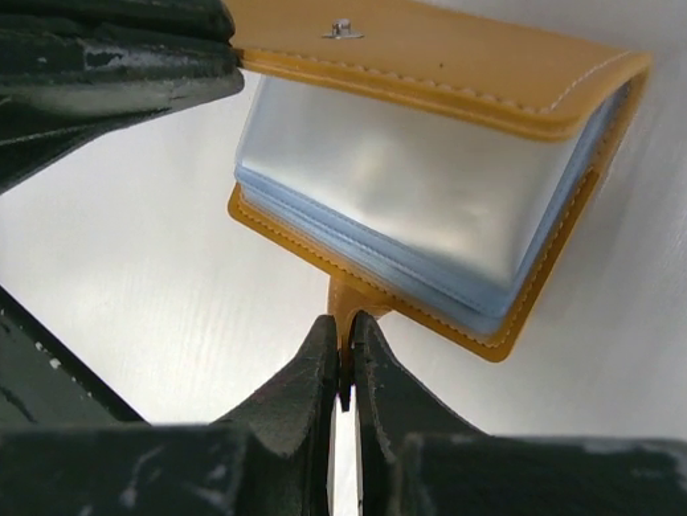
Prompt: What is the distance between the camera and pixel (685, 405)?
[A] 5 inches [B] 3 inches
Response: A

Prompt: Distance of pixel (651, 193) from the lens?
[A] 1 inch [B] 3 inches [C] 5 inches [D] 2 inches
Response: C

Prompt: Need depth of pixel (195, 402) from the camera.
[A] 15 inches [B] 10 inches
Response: B

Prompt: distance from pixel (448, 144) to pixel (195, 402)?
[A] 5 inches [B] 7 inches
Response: B

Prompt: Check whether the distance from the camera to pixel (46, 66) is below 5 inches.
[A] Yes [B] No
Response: A

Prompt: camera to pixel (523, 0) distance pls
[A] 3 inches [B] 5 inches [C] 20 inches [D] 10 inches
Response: B

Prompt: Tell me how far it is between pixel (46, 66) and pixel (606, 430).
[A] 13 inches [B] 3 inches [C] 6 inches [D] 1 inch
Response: C

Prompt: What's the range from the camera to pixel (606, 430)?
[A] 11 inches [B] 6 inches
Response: B

